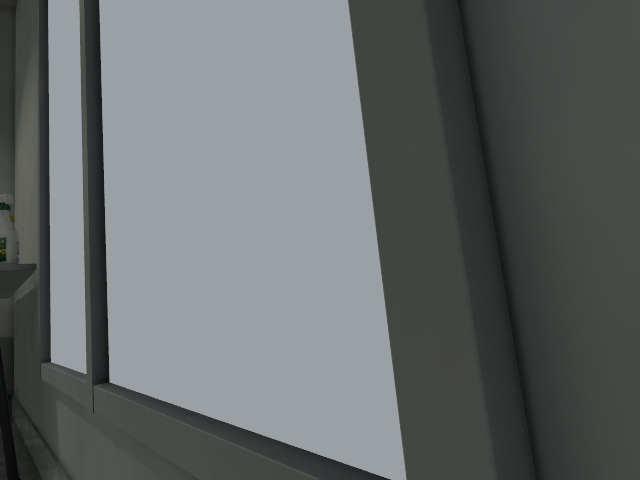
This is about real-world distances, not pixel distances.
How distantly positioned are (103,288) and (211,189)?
1.564ft

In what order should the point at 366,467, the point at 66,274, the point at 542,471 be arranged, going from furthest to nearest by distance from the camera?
the point at 66,274, the point at 366,467, the point at 542,471

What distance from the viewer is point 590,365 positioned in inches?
6.93

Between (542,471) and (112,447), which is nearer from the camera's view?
(542,471)

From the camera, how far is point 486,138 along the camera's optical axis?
213mm

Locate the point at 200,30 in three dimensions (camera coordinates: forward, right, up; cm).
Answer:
(47.6, -13.8, 24.2)

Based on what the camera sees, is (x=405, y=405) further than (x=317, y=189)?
No

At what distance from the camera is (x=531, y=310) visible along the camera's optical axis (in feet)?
0.639

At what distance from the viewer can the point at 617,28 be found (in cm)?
17.0

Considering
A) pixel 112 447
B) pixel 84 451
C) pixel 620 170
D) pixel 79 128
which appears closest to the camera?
pixel 620 170

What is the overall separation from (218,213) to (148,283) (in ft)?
0.796

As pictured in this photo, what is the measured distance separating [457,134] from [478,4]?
0.077 meters

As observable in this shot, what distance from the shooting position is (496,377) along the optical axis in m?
0.185

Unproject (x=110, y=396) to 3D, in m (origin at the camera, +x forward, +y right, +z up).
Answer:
(0.658, -0.334, -0.249)

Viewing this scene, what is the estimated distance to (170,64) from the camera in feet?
1.802

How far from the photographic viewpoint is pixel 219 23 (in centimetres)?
43.9

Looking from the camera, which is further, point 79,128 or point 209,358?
point 79,128

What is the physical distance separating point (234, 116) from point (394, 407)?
305 millimetres

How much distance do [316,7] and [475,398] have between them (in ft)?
0.944

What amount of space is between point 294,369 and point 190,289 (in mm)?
213

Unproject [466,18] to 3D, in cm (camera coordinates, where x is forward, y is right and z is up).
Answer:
(22.3, 7.9, 12.0)

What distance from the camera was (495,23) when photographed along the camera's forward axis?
0.210 meters

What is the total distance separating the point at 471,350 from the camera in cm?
18.0
